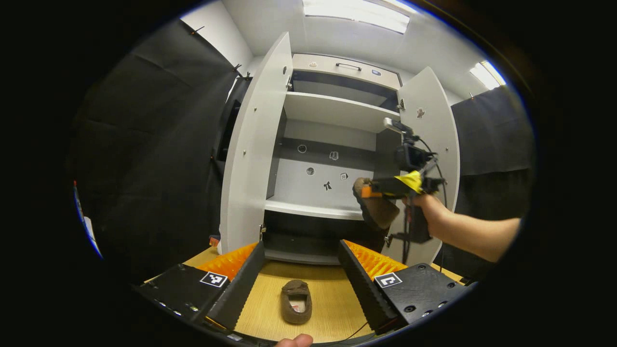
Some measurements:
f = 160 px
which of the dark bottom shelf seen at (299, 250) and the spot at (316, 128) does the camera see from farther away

spot at (316, 128)

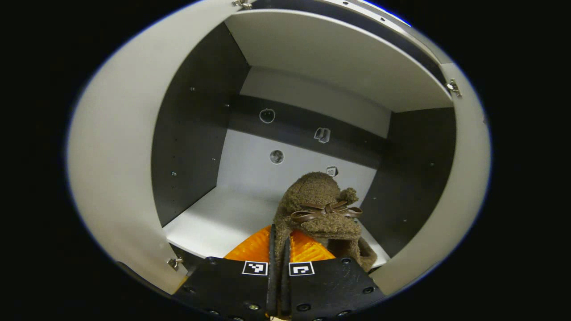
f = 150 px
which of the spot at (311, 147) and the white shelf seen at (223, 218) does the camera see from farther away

spot at (311, 147)

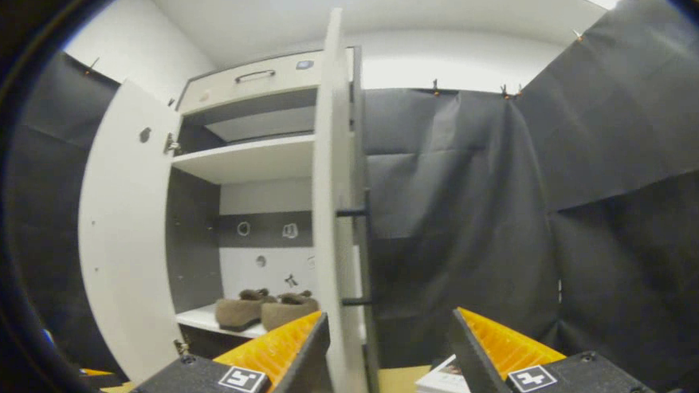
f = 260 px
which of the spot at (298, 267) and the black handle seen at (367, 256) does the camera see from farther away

spot at (298, 267)

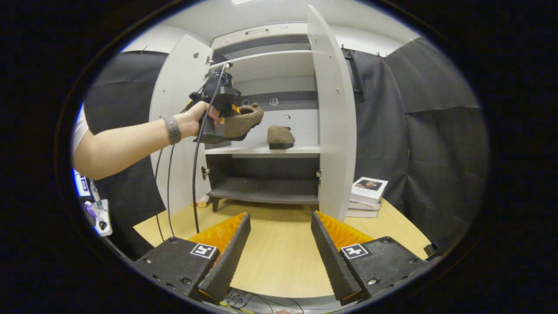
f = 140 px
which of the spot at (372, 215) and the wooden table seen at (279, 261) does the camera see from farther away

spot at (372, 215)

